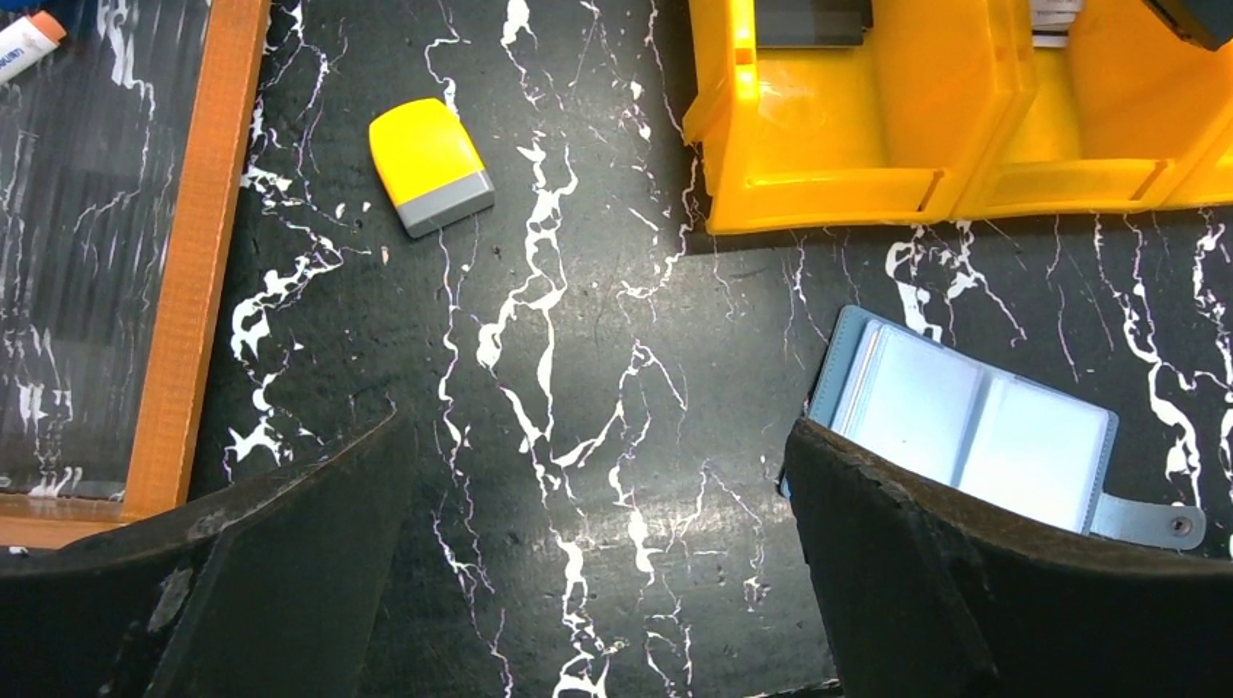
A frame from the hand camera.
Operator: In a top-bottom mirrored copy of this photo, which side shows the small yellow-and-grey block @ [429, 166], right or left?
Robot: Left.
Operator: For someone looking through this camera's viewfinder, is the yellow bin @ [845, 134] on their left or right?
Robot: Right.
